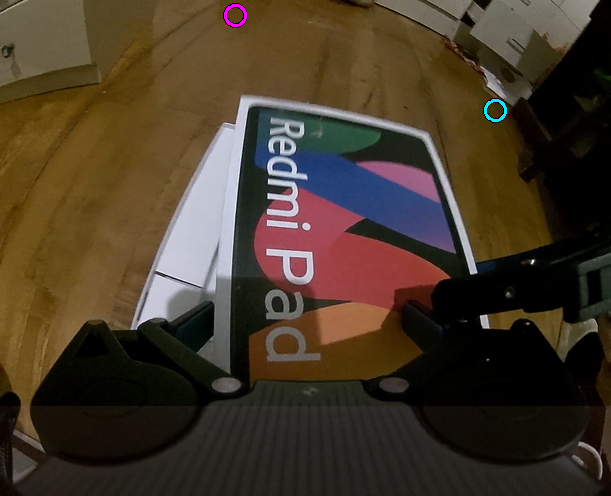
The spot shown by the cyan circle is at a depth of 30.5 inches.
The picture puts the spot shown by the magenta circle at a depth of 20.6 inches.
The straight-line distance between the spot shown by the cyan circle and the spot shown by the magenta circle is 34.6 inches.
